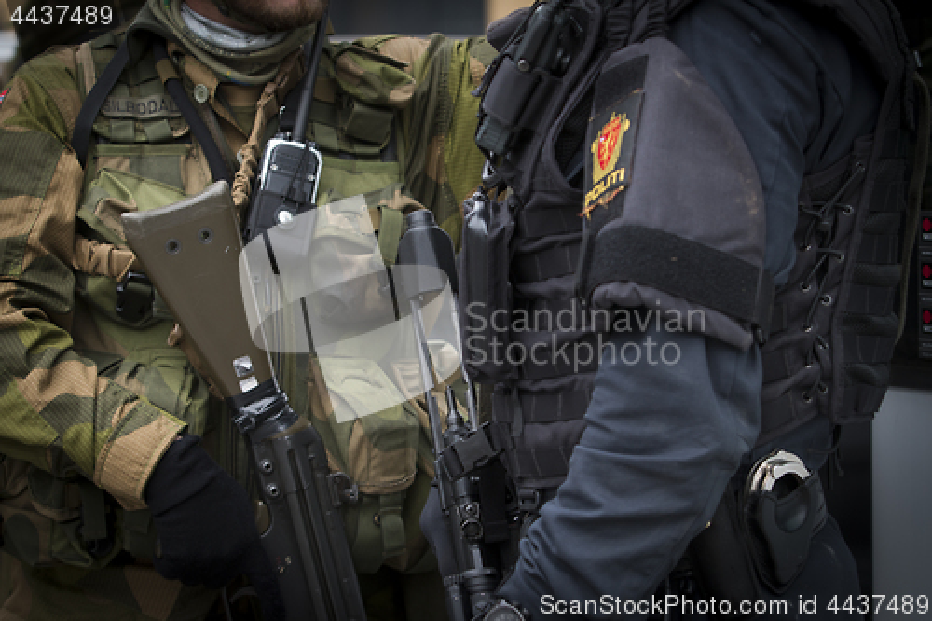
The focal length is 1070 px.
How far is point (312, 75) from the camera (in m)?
1.508
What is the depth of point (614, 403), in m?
0.867
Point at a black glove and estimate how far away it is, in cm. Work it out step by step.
Position in the image: (207, 524)
Opposite edges: (164, 455), (267, 620)
Apparent size = √((267 − 164)² + (620 − 455)²) = 195 px
Real size ≈ 23.5 cm
Distance from the camera = focal length × real size / apparent size = 1070 × 23.5 / 195 = 128.9 cm
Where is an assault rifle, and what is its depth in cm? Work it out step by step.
Position in the image: (254, 401)
Opposite edges: (176, 204), (343, 618)
Apparent size = √((343 − 176)² + (618 − 204)²) = 446 px
Real size ≈ 56.0 cm
Distance from the camera = focal length × real size / apparent size = 1070 × 56.0 / 446 = 134.3 cm
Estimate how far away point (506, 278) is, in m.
1.009
